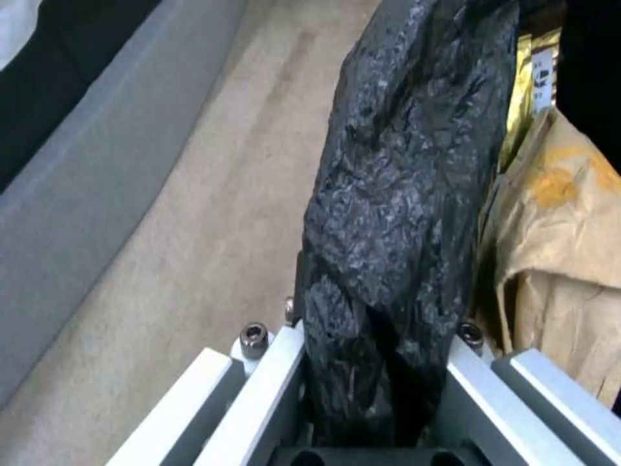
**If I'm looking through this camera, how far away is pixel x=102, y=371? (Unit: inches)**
about 19.6 in

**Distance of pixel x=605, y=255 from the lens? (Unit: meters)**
about 0.112 m

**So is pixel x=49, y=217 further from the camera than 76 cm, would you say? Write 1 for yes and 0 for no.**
0

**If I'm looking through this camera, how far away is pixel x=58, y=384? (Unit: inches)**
about 19.5 in

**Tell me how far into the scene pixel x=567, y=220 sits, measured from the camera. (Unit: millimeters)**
about 118 mm

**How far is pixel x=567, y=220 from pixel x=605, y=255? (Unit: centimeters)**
about 1.4 cm

